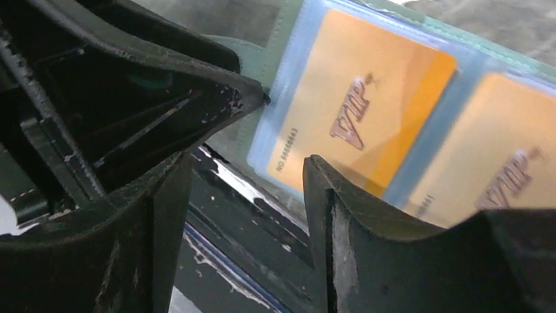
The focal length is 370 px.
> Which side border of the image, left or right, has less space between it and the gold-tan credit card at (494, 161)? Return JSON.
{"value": "right"}
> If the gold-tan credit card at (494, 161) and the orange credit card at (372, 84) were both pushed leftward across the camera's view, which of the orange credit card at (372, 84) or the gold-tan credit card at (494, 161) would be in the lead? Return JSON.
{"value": "the orange credit card"}
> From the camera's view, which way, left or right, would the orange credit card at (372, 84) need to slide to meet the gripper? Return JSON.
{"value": "left"}
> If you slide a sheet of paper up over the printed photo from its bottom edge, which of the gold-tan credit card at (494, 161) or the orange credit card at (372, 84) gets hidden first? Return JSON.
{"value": "the gold-tan credit card"}
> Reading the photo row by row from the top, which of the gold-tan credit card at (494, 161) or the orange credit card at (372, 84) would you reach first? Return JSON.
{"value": "the orange credit card"}
